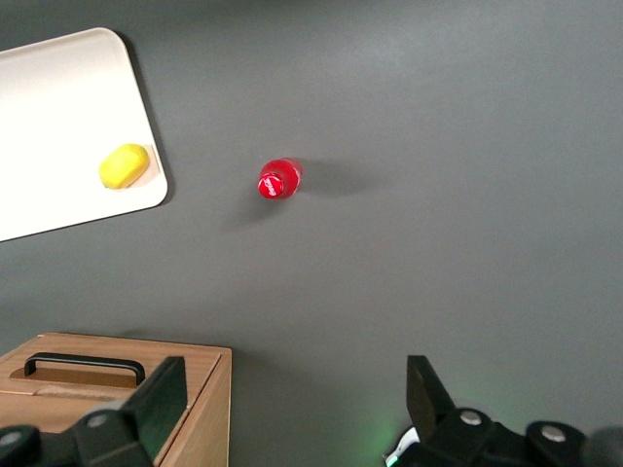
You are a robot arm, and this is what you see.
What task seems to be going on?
Tabletop pick and place

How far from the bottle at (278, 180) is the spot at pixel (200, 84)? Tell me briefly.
Approximately 25.7 cm.

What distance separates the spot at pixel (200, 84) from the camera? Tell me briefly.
Roughly 55.6 cm from the viewpoint.

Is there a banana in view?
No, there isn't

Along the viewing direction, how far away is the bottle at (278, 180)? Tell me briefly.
About 41.0 cm from the camera.

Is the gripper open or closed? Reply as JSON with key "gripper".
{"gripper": "open"}

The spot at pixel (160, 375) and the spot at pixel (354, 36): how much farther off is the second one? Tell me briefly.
Around 41.9 cm, I think.

